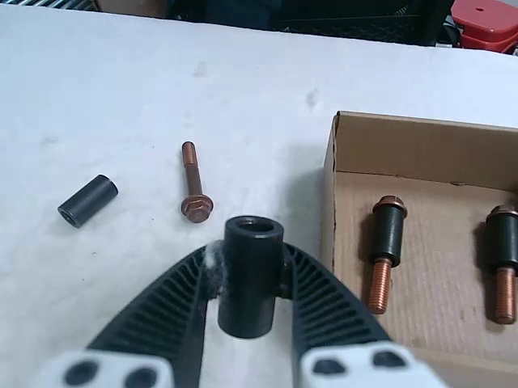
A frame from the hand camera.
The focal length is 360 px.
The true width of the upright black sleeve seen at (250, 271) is 2.0 cm.
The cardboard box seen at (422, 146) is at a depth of 23.8 cm.
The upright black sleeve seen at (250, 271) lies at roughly 11.8 cm from the camera.
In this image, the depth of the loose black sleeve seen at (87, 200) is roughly 23.5 cm.
